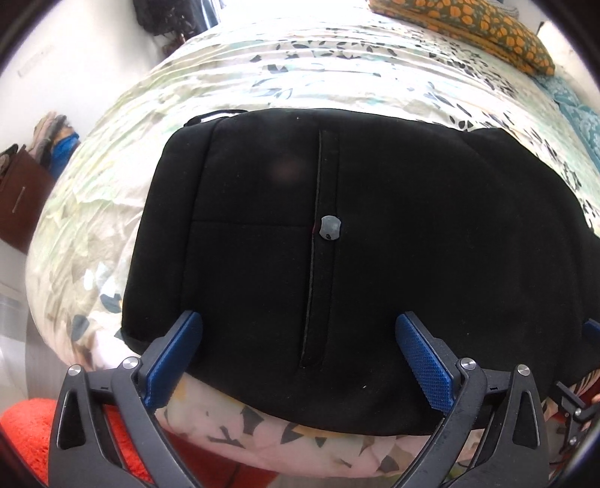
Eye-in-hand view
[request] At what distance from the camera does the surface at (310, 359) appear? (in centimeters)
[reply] Roughly 9.1 centimeters from the viewpoint.
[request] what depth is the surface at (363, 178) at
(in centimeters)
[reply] The depth is 10.8 centimeters.
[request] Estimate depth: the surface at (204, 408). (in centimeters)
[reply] Estimated at 9.5 centimeters.
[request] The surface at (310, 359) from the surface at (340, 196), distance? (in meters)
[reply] Estimated: 0.075 meters.
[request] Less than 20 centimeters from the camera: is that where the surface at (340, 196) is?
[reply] yes
